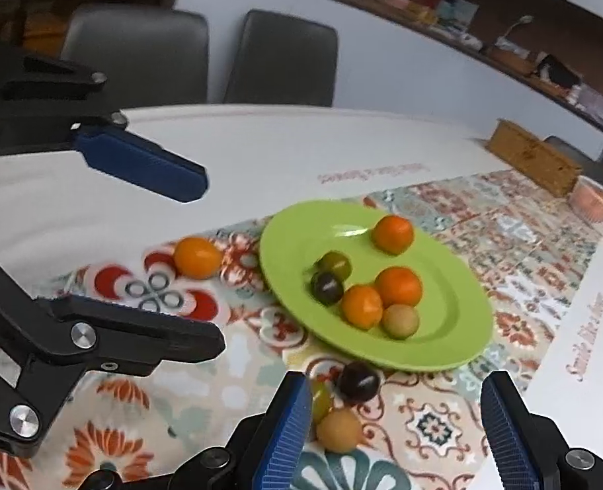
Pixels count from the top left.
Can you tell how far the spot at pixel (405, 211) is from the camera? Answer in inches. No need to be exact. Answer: ~20 in
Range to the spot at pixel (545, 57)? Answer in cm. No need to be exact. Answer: ~178 cm
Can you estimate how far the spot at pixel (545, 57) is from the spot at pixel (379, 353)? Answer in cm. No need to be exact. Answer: ~226 cm
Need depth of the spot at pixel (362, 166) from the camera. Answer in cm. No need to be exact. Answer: ~61 cm
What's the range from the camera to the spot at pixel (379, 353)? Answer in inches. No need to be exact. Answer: ~11 in
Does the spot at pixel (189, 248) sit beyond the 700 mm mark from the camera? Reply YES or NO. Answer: NO
